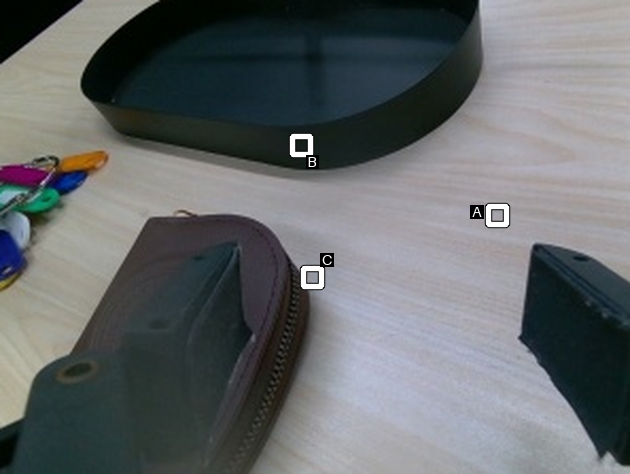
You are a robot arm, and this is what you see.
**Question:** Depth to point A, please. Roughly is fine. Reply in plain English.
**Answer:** The image puts point A at a depth of 18 centimetres.

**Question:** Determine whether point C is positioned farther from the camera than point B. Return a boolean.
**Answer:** False

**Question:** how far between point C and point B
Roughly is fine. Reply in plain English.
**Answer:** The distance from point C to point B is 7 centimetres.

